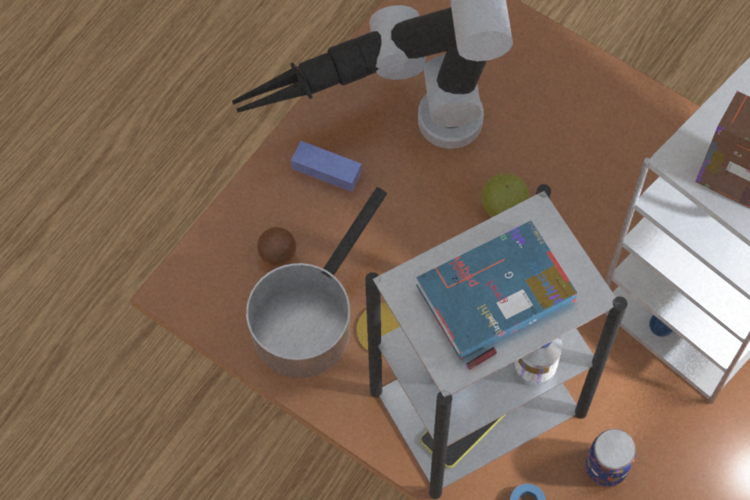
Q: Find the distance between the ball at pixel <276, 246> and the camera. (in feet) Round it. Digits only.
A: 8
Q: Tell me how far it is between the jar at pixel <610, 457> and the pot at pixel <305, 309>. (in feet) Round it. Digits only.
A: 2
Q: Depth to the point at <437, 109>, please. (in feet) Round it. Digits only.
A: 9
Q: Can you tell how far the point at <545, 164> is from the camera? (in feet) Round it. Digits only.
A: 9
Q: Please report the distance between the lens and the point at <72, 374>. (in feet) Round it. Digits only.
A: 11
Q: Kindly provide the distance between the ball at pixel <276, 246> and the point at <638, 311>. (in feet) Round it. Digits only.
A: 2
Q: The pot at pixel <305, 309> — depth? (in feet) Round it. Digits only.
A: 8
